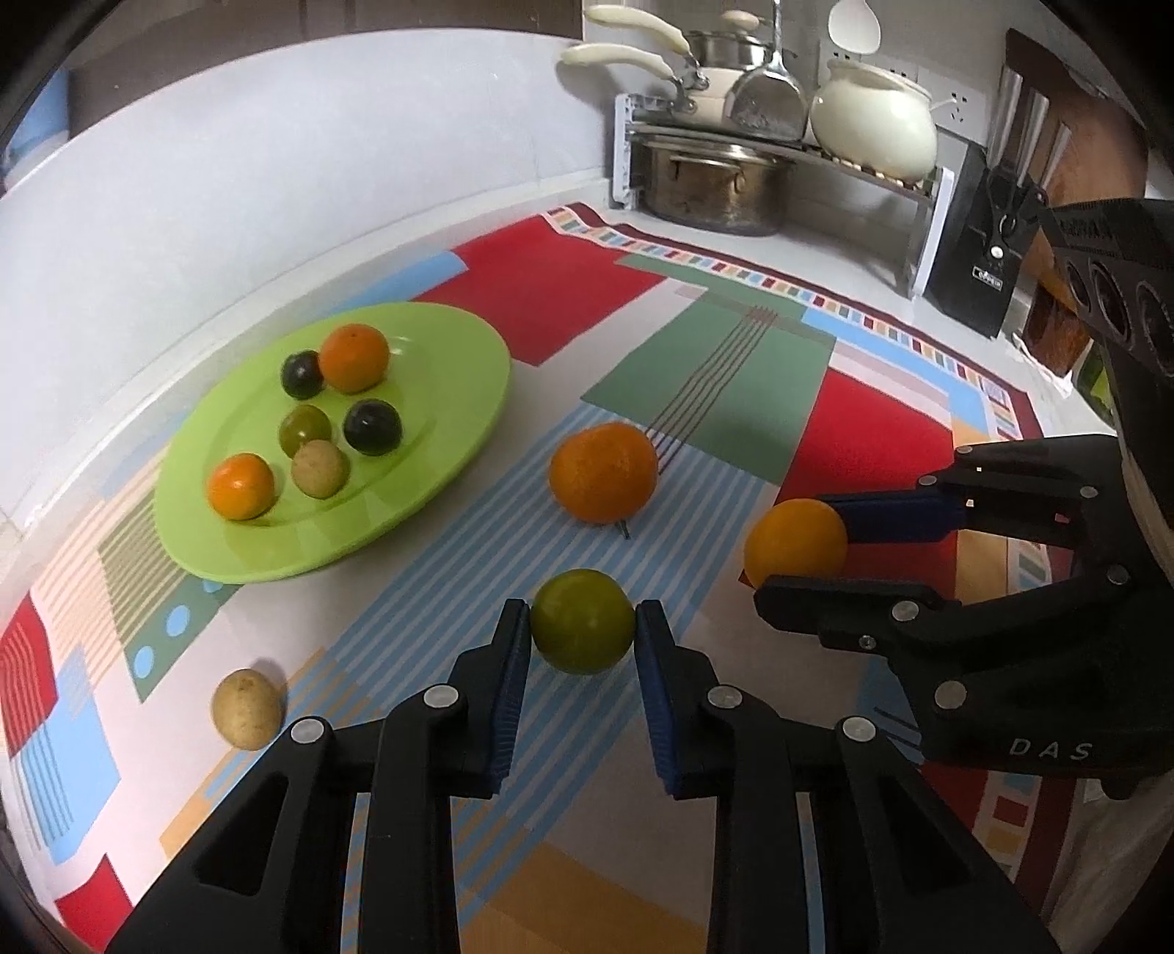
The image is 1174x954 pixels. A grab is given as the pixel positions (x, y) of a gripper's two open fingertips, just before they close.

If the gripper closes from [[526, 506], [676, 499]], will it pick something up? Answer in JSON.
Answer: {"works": true}

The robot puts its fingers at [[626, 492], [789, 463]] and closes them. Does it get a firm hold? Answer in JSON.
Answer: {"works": false, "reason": "finger_hits_object"}

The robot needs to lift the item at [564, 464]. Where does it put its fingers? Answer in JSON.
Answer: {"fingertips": [[518, 545], [672, 451]]}

